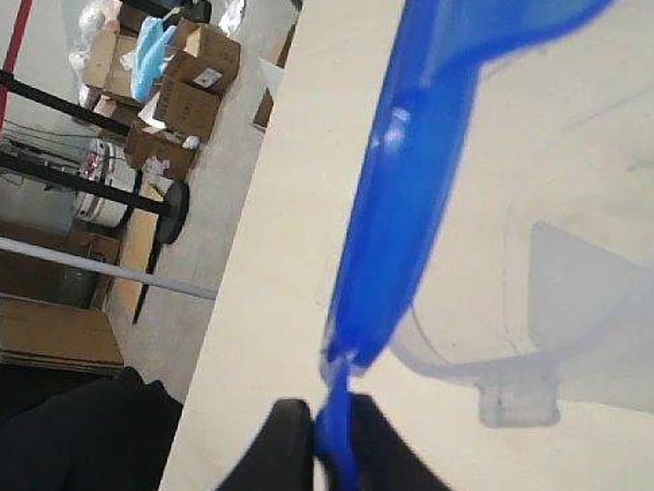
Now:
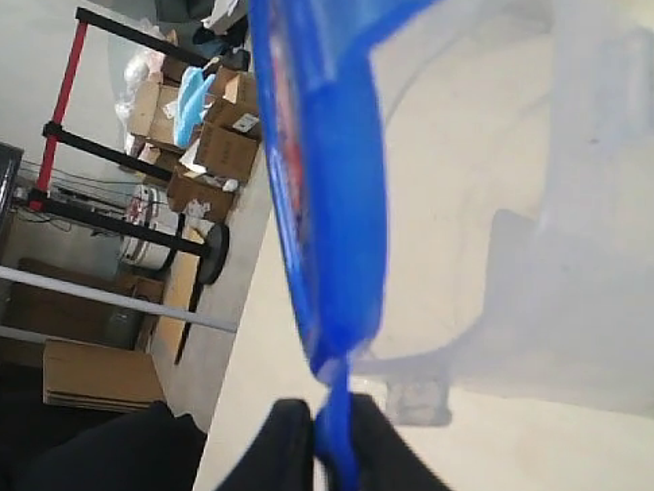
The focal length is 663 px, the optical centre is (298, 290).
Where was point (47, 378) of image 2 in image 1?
[0, 337]
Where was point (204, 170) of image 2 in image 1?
[163, 126]
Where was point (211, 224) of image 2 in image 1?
[170, 182]
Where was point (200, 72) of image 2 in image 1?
[159, 22]
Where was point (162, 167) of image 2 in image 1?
[119, 121]
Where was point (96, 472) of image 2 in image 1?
[66, 440]
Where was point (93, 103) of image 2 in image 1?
[44, 50]
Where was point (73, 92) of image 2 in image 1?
[25, 39]
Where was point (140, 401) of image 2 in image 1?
[97, 360]
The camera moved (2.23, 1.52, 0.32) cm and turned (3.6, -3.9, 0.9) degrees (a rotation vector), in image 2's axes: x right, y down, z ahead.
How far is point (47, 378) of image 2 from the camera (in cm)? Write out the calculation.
Match in image 1: (0, 337)
Lens distortion: small
With the camera's turn undone = (0, 337) rotated by (-3.6, 3.9, -0.9) degrees = (52, 381)
Disparity in x = 52 - 47 = 5 px, too small to triangulate
Estimated depth ≈ 302.0 cm
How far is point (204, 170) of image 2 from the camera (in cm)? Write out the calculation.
Match in image 1: (163, 126)
Lens distortion: small
With the camera's turn undone = (163, 126) rotated by (-3.6, 3.9, -0.9) degrees = (209, 173)
Disparity in x = 209 - 204 = 5 px, too small to triangulate
Estimated depth ≈ 283.0 cm
